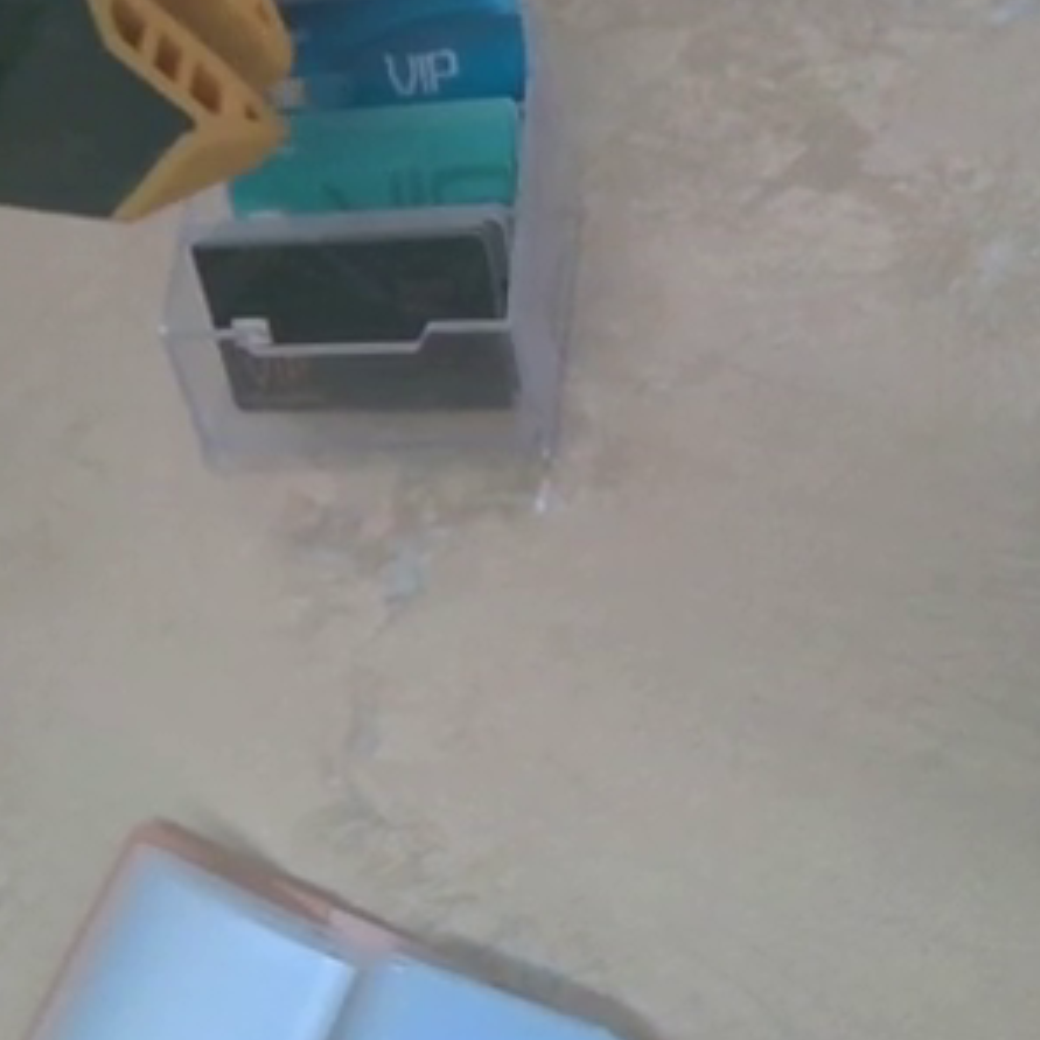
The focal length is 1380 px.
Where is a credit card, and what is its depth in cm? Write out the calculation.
Position in the image: (400, 152)
Edge pixels: (372, 108), (377, 206)
Apparent size = √((377 - 372)² + (206 - 108)²) = 98 px
Physical size ≈ 2.8 cm
Distance from the camera = focal length · physical size / apparent size = 1380 · 2.8 / 98 = 39.4 cm
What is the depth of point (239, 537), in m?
0.397
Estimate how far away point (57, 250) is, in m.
0.486
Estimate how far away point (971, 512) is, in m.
0.343
